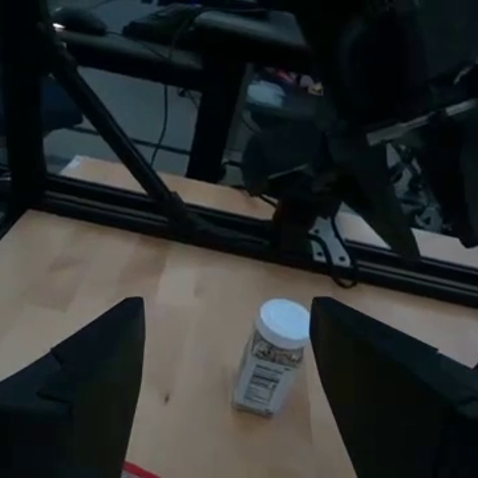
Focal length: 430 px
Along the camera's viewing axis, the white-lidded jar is 34.7 cm out.
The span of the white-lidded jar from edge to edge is 4.5 cm.
